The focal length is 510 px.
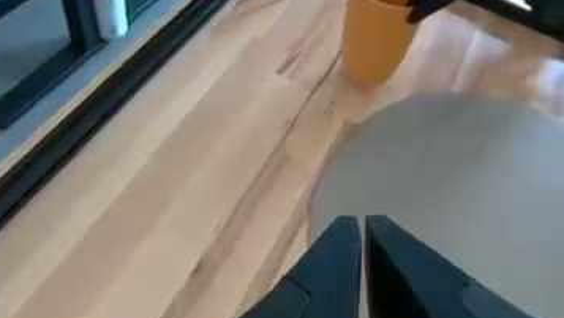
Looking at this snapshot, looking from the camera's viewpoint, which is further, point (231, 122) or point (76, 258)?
point (231, 122)

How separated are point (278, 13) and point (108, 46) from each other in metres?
1.225

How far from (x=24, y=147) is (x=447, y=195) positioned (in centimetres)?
36.7

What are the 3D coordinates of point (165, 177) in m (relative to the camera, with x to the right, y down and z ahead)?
(-0.098, 0.016, 0.442)

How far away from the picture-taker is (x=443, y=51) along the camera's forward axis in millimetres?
591

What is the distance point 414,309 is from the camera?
70 millimetres

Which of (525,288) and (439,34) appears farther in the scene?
(439,34)

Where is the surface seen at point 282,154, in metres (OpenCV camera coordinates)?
(0.001, -0.004, 0.473)

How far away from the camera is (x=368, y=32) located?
0.478 m

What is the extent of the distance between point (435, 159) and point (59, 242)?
33.7 centimetres

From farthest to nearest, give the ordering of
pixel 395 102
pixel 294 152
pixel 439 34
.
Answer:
pixel 439 34
pixel 395 102
pixel 294 152

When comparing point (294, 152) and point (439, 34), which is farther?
point (439, 34)

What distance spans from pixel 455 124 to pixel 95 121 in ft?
1.148

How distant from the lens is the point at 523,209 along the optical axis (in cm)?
46.9

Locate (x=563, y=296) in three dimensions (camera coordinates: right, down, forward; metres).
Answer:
(0.239, 0.117, 0.419)

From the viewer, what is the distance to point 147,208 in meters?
0.424

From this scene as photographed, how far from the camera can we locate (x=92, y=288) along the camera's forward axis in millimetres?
379

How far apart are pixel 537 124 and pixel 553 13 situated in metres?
0.194

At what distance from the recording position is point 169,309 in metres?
0.377

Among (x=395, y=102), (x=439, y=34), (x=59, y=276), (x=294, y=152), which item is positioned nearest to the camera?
(x=59, y=276)

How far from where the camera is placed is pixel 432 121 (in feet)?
1.710

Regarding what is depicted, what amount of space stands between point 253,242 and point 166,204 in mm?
78

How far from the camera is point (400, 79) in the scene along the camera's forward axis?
0.552 m
